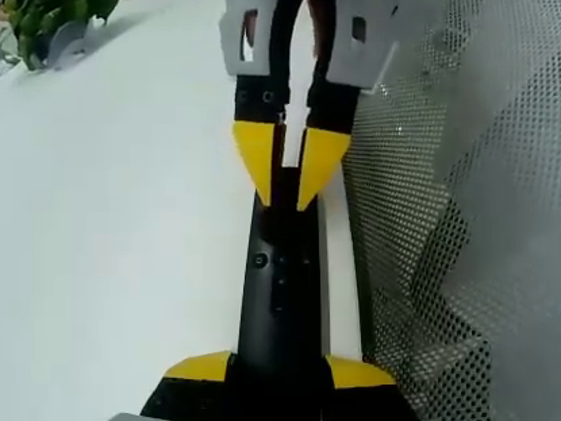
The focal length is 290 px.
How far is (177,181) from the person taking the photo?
198 mm

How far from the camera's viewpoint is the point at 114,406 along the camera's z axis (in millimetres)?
104

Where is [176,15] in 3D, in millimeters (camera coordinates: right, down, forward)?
(-249, -469, 535)

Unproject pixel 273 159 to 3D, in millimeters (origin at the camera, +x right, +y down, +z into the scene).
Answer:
(-3, -26, 143)

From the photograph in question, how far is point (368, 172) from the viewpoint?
215 mm

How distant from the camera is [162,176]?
201 mm

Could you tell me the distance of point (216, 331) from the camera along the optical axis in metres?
0.135

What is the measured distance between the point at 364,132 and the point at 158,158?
0.173 metres

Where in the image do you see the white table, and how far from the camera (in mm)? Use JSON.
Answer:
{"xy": [77, 243], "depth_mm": 164}

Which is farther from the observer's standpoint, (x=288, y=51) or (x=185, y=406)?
(x=288, y=51)

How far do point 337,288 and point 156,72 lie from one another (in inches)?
13.49

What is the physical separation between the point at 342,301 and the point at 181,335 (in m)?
0.087

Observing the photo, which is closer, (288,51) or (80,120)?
(288,51)

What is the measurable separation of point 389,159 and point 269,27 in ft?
0.445

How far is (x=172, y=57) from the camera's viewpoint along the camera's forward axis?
0.349 metres

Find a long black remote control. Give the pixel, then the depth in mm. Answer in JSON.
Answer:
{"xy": [280, 298], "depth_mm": 132}

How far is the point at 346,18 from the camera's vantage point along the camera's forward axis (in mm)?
106

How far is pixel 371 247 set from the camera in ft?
0.617

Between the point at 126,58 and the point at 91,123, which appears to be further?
the point at 126,58
